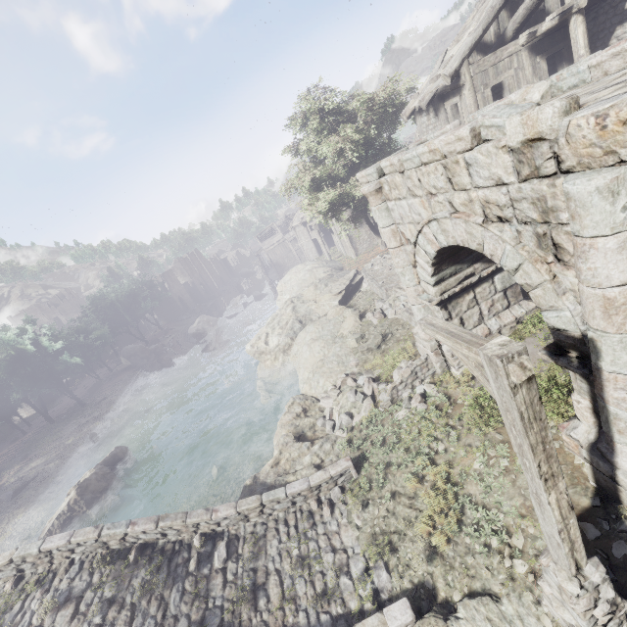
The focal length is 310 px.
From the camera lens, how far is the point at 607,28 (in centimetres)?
1165

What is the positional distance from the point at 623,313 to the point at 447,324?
1.94 meters

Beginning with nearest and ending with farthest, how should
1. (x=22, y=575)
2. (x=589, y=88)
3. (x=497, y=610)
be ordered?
(x=589, y=88) < (x=497, y=610) < (x=22, y=575)

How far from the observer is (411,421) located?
9258 mm

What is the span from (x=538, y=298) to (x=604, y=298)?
1.37 metres

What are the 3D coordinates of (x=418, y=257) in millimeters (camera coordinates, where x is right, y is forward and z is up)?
(2748, 8180, 1470)

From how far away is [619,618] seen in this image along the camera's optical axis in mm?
4164

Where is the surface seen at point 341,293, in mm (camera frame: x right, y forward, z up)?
(1937, 21750, 1393)

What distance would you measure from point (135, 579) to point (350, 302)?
55.0ft

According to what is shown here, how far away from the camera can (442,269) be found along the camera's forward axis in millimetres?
8117

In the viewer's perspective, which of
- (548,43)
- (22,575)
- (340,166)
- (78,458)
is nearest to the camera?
(22,575)

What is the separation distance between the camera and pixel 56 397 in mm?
51406

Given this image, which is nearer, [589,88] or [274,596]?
[589,88]

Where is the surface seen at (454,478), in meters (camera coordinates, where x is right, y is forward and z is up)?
(3.26, 7.27, -3.83)

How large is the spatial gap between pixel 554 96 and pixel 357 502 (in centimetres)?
981

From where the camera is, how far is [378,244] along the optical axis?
31578 mm

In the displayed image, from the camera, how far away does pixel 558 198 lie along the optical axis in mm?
3859

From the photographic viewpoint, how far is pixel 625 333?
147 inches

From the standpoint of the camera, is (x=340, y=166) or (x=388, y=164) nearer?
(x=388, y=164)

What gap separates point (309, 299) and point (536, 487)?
21.7m

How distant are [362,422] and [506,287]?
6164 mm

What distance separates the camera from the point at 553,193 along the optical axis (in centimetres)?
390

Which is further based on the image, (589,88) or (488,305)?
(488,305)
